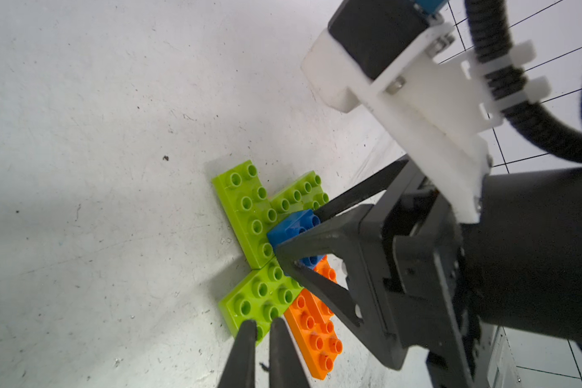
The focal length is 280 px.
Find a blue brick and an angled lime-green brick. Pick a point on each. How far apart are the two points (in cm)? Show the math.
Blue brick: pixel (301, 220), depth ~ 18.6 cm
Angled lime-green brick: pixel (239, 189), depth ~ 18.7 cm
Gap across the image ~ 4.5 cm
Depth gap = 18.7 - 18.6 = 0.1 cm
Total distance = sqrt(gap across the image**2 + depth gap**2) = sqrt(4.5**2 + 0.1**2) = 4.5 cm
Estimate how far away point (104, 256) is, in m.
0.141
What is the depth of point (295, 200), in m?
0.212
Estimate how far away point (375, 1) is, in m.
0.098
